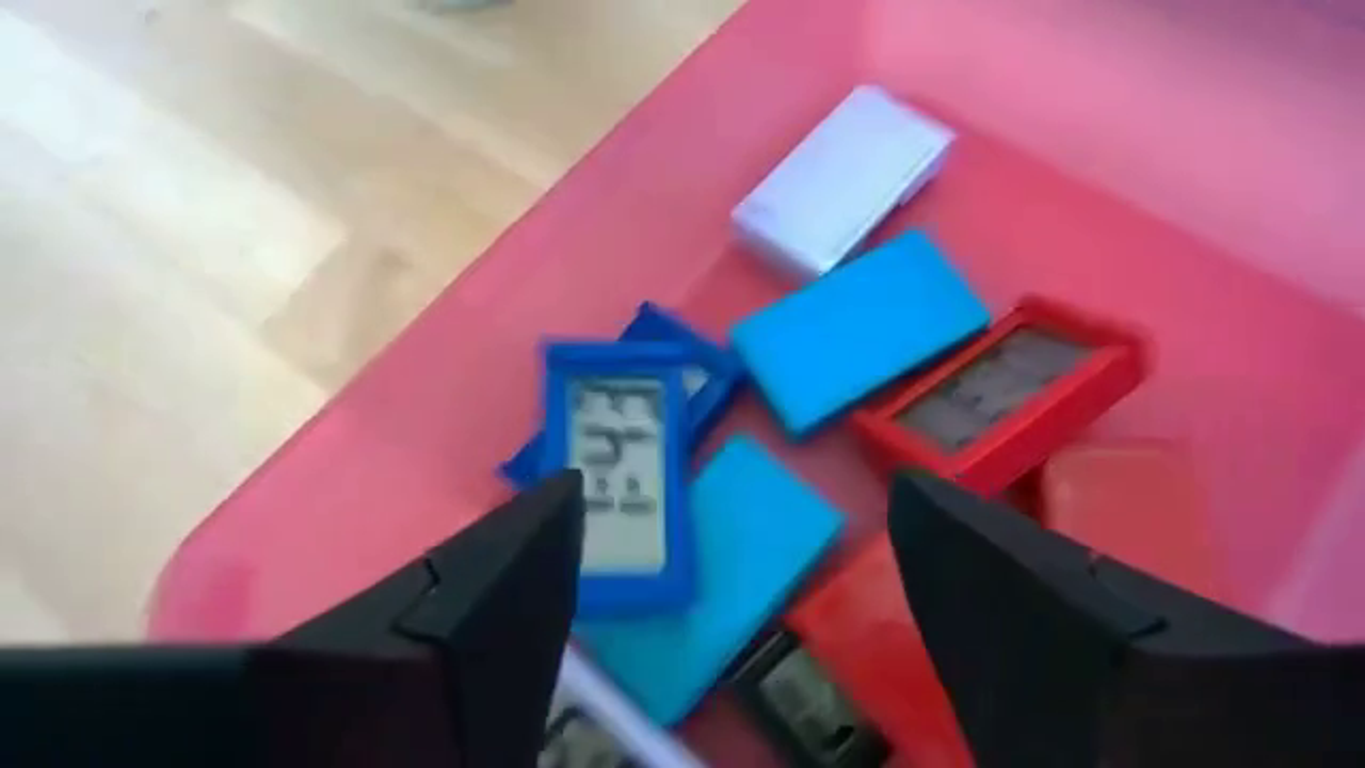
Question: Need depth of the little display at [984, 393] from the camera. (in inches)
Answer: around 6.6 in

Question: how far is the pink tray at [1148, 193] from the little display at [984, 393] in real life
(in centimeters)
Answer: around 9.3 cm

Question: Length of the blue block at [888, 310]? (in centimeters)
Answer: around 6.2 cm

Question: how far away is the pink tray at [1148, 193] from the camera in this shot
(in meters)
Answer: around 0.203 m

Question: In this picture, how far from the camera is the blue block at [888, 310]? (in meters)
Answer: around 0.184 m

